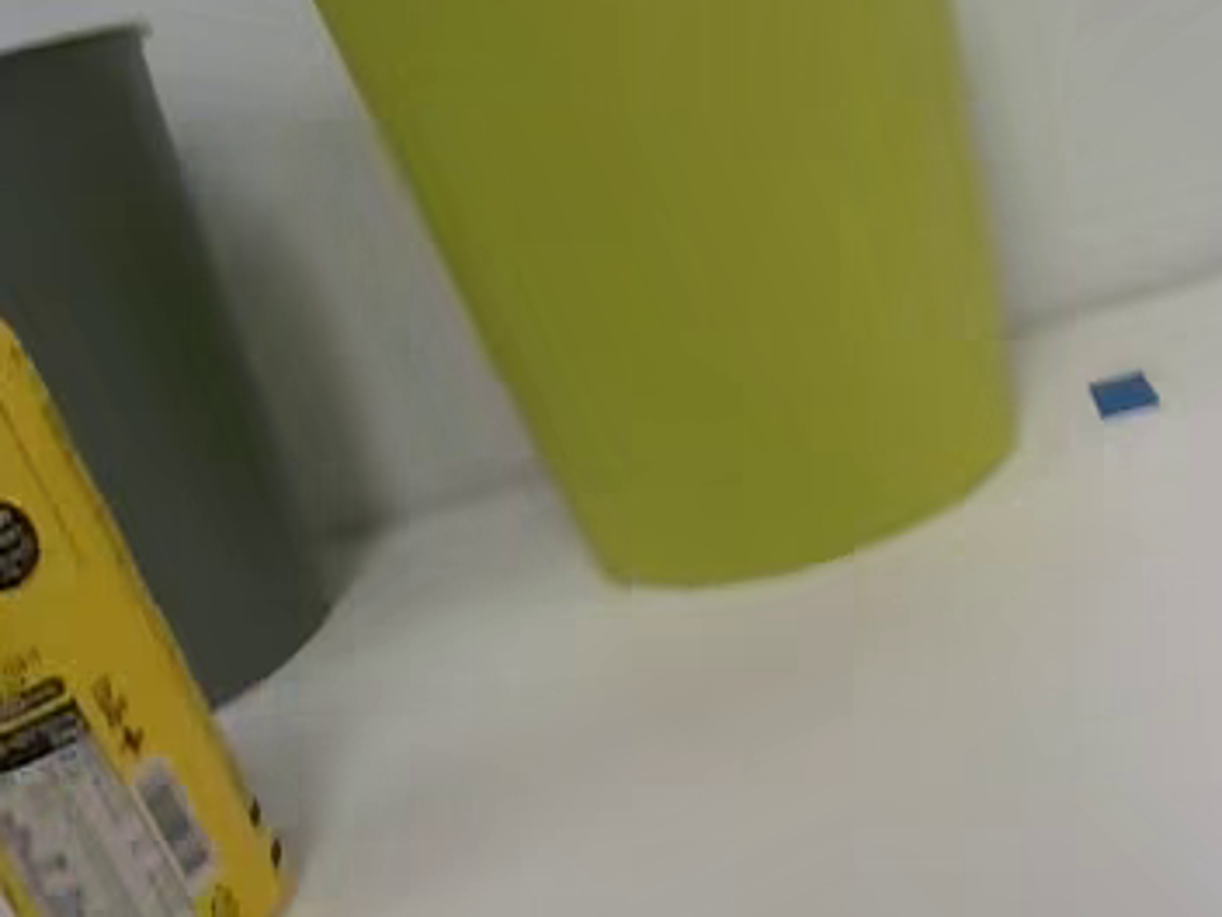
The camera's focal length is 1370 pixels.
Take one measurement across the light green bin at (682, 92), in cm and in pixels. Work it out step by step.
True size ≈ 16.5 cm
Opposite edges: (451, 266), (951, 48)
Size in the image = √((951 - 451)² + (266 - 48)²) = 545 px
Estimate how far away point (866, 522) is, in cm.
42.8
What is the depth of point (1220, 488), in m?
0.381
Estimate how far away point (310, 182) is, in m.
0.579
